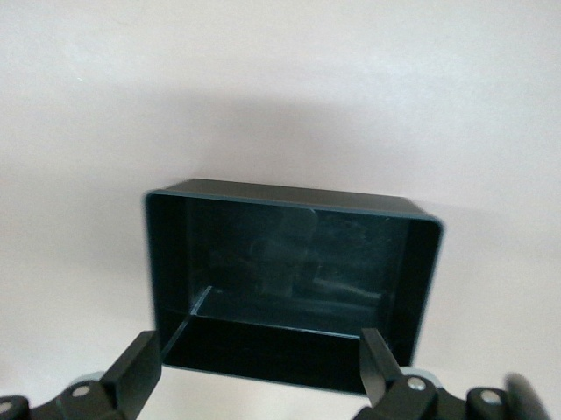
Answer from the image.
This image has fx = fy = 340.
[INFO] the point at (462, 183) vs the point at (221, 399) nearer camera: point at (462, 183)
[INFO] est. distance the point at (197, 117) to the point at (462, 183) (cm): 34.8
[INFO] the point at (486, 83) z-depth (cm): 38.5
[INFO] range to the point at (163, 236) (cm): 40.8
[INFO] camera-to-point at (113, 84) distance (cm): 44.2
